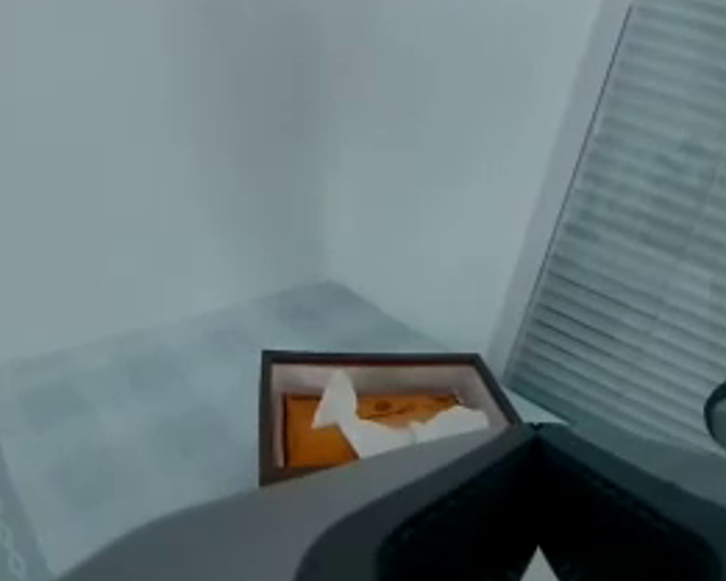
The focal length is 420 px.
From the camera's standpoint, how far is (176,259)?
50.1 cm

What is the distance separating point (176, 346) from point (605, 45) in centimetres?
57.5

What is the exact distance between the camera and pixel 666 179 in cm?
35.4

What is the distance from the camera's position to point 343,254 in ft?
2.215

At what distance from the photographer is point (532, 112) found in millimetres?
427

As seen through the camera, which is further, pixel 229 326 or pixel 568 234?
pixel 229 326

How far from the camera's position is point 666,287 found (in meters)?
0.380

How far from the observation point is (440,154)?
521 millimetres

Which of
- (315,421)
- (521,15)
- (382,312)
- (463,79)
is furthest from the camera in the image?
(382,312)

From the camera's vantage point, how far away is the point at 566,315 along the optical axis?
1.556 feet

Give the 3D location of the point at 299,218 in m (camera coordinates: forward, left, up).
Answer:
(0.599, 0.089, 0.096)

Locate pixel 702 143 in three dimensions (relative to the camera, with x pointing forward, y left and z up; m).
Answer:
(0.318, -0.341, 0.153)

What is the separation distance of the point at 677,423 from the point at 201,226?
0.603 m

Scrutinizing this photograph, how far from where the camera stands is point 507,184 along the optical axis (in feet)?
1.540

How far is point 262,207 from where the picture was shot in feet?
1.808

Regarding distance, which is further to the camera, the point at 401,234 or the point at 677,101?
the point at 401,234

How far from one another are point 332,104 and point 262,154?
114 millimetres

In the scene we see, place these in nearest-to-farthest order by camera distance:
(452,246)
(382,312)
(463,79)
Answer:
(463,79) → (452,246) → (382,312)

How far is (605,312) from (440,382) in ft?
0.719

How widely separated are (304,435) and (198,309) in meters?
0.302

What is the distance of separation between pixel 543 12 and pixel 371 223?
371 millimetres

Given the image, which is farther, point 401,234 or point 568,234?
point 401,234

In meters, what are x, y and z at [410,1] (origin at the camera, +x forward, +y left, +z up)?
(0.505, -0.036, 0.390)
